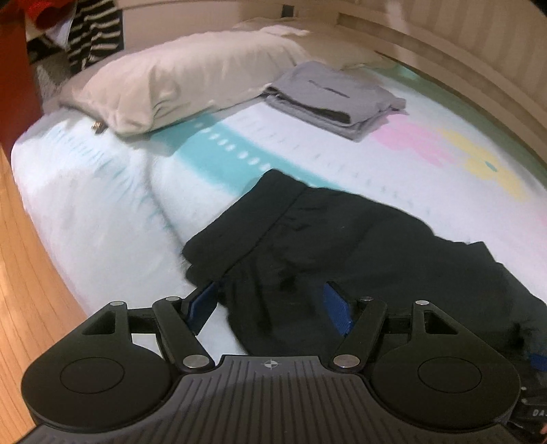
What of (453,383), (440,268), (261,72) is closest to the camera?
(453,383)

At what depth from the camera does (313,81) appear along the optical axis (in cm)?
44.8

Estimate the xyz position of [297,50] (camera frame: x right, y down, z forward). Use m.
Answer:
(0.062, -0.433, 0.505)

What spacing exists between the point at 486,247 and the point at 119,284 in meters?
0.409

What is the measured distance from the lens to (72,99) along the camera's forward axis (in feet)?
0.954

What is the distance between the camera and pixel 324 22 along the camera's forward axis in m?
0.882

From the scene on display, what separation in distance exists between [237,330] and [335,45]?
874 mm

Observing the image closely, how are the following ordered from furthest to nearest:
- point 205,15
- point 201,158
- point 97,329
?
point 205,15 > point 201,158 > point 97,329

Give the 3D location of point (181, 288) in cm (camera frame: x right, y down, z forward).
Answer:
(-6.7, 4.5, 17.8)

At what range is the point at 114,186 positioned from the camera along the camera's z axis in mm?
228

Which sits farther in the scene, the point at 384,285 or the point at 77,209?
the point at 77,209

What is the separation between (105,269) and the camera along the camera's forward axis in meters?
0.178

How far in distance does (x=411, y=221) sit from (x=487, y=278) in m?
0.126

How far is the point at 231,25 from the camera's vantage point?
618mm

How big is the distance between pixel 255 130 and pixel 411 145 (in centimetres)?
29.7

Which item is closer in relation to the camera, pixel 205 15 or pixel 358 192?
pixel 358 192

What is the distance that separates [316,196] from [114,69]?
33.4cm

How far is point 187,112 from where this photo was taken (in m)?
0.310

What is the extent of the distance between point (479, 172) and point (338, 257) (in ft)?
1.645

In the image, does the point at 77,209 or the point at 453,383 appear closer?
the point at 453,383

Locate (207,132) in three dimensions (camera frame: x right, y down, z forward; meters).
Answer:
(-0.087, -0.130, 0.319)

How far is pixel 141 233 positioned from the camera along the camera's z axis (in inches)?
7.88

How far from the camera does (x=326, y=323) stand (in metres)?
0.162
